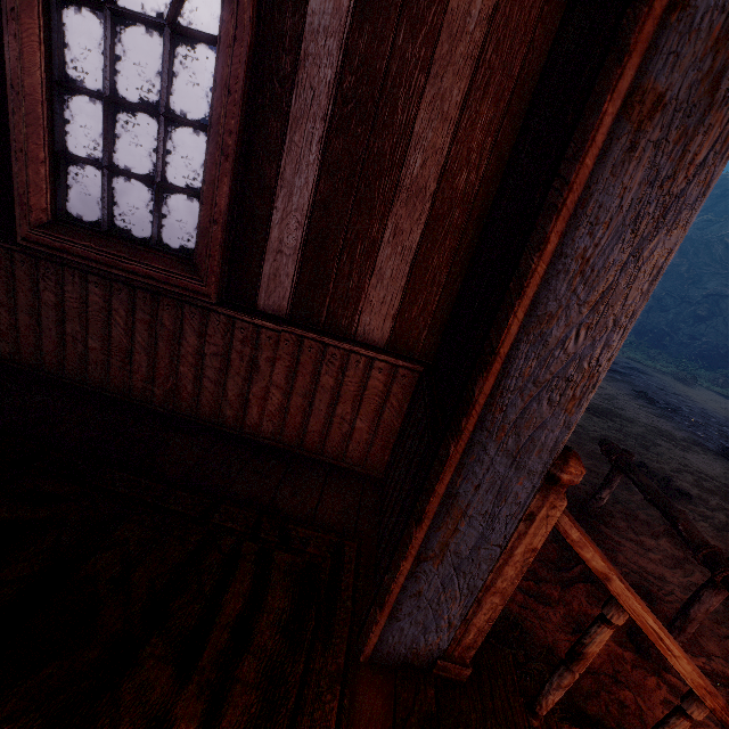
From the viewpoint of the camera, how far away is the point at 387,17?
165cm

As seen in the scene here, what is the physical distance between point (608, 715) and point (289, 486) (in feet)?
8.48

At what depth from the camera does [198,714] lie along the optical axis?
113cm

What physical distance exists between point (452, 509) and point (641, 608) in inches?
29.1

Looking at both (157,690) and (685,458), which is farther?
(685,458)

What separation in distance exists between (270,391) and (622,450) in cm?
410

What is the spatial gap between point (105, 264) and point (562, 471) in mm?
2477

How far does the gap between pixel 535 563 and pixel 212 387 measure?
3303mm

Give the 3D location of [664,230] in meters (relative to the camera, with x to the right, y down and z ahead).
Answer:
(0.67, -0.30, 0.82)

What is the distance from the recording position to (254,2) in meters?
1.64

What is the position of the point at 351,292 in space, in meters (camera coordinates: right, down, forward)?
(-0.08, -0.41, 2.09)

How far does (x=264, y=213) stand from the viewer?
1.99m

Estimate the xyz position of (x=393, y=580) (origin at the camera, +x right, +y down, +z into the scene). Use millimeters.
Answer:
(100, 742, 1253)

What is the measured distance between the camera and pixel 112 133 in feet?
6.47

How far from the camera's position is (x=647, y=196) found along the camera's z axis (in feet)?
2.62

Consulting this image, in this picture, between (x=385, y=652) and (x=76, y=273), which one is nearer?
(x=385, y=652)

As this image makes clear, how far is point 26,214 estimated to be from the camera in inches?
80.7

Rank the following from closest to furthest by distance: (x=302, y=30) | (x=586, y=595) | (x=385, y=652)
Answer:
1. (x=385, y=652)
2. (x=302, y=30)
3. (x=586, y=595)

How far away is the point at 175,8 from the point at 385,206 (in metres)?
1.33

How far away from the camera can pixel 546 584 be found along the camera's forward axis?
321 cm

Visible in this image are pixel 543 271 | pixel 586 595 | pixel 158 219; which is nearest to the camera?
pixel 543 271

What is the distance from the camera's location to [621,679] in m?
2.65

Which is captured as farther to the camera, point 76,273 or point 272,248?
point 76,273
